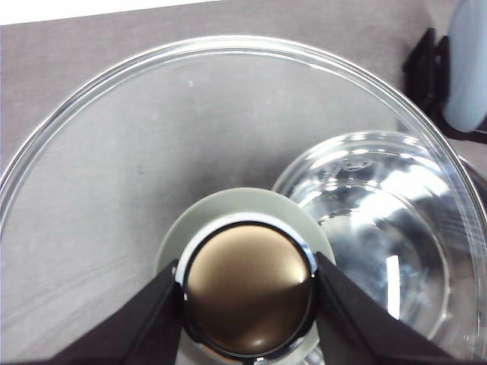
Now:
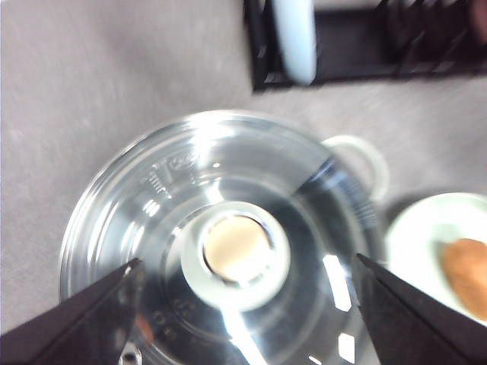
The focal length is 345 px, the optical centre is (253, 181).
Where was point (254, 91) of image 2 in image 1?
hidden
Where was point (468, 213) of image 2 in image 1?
out of view
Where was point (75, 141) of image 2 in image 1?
[246, 126]
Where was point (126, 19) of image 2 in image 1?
[307, 40]
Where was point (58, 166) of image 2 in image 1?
[229, 142]
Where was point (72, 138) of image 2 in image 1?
[244, 123]
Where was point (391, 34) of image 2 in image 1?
out of view
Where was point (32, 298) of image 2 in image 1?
hidden
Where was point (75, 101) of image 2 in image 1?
[253, 94]
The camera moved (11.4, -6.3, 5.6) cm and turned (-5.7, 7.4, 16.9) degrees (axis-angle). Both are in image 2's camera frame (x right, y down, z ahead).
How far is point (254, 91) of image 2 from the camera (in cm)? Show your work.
Match in image 1: hidden, so can't triangulate
Depth by eye ≈ 46.4 cm
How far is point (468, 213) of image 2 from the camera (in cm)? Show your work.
Match in image 1: out of view, so can't triangulate
Depth by eye ≈ 43.7 cm
